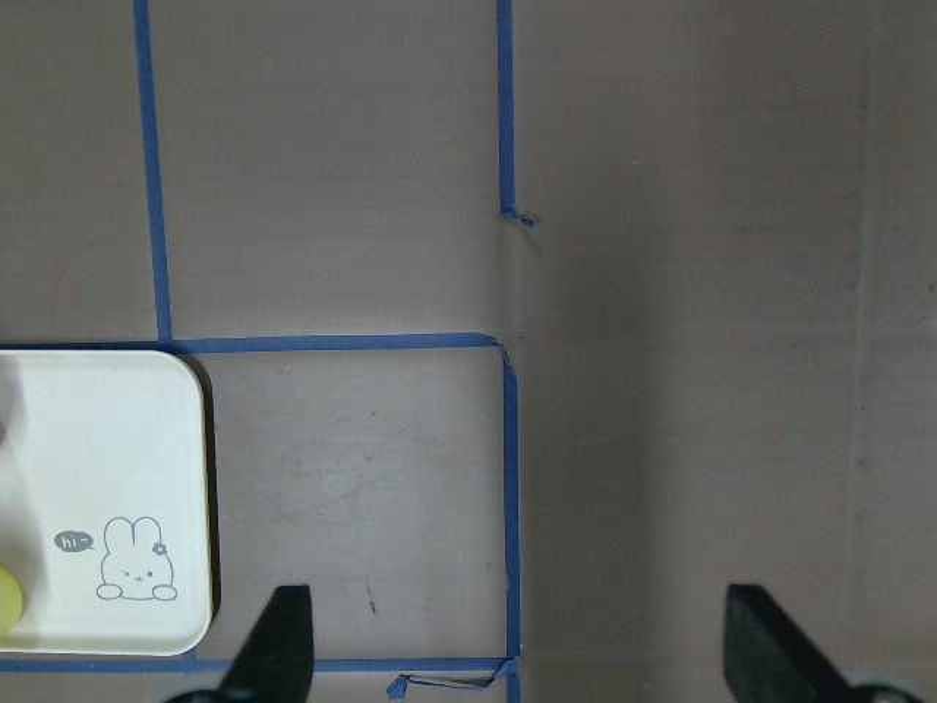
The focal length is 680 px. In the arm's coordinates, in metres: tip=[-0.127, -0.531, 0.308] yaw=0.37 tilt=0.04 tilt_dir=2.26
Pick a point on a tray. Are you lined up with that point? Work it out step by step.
Tray: pixel (88, 438)
Spot straight below the gripper: (500, 404)
Offset right in the picture ≈ -0.292 m
Offset up in the picture ≈ -0.020 m
Picture right, in the arm's axes = (cos(yaw), sin(yaw)) = (cos(0.37), sin(0.37)) = (0.932, 0.362)
Picture up, in the arm's axes = (-sin(yaw), cos(yaw)) = (-0.362, 0.932)
Move = offset right × picture right + offset up × picture up = -0.292 × (0.932, 0.362) + (-0.020) × (-0.362, 0.932) = (-0.265, -0.124) m
Goal = tip + move = (-0.127, -0.531) + (-0.265, -0.124) = (-0.392, -0.655) m
Length of the move = √((-0.265)² + (-0.124)²) = 0.293 m
Lined up (within 0.02 m)? 0.293 ≥ 0.02, so no
